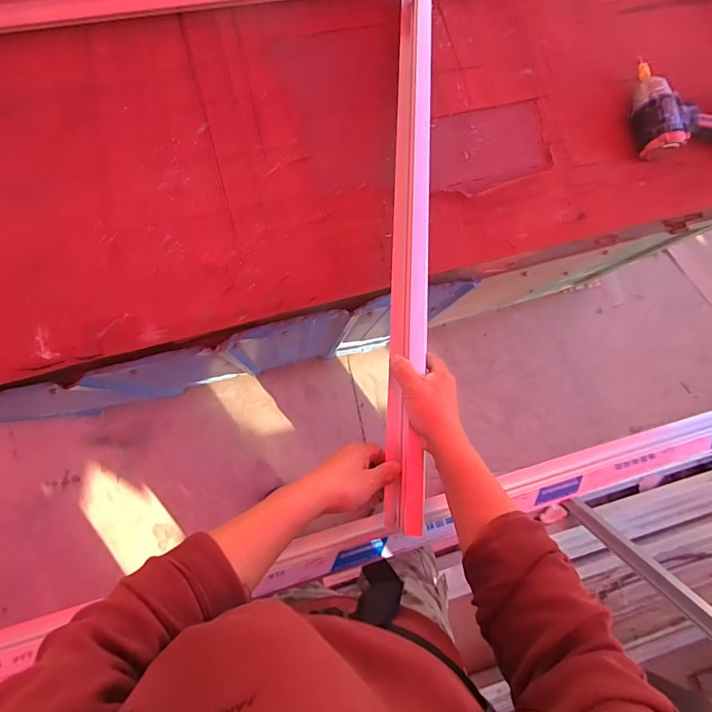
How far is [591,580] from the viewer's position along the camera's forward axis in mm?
1383

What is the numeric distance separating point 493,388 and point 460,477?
39.70 inches

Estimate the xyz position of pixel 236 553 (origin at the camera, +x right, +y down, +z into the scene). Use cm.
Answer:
(-10.5, 17.1, 39.0)

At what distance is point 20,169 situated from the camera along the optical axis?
0.609 metres

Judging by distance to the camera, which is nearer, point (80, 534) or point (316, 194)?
point (316, 194)

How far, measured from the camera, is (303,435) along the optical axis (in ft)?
4.405

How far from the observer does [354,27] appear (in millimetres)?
686

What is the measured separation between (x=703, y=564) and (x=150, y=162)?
6.138 ft

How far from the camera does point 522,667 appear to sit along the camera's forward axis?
0.371 metres

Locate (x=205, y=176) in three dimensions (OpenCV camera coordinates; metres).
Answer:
(-0.228, -0.273, 0.638)

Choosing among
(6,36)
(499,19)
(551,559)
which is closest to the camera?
(551,559)

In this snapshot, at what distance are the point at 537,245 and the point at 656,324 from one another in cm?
114.9

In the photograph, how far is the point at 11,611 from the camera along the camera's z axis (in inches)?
48.18

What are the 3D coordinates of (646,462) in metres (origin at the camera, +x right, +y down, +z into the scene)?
(0.401, 0.144, 0.612)

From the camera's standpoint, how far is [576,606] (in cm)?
37.3

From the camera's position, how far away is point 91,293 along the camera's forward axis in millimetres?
603

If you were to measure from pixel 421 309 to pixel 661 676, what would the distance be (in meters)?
1.612

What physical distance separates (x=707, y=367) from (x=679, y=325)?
0.178 meters

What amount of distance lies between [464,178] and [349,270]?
24.5 centimetres

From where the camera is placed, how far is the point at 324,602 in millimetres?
439

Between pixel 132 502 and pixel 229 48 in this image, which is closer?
pixel 229 48

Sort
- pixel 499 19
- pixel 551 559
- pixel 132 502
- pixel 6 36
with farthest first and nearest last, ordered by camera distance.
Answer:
pixel 132 502
pixel 499 19
pixel 6 36
pixel 551 559
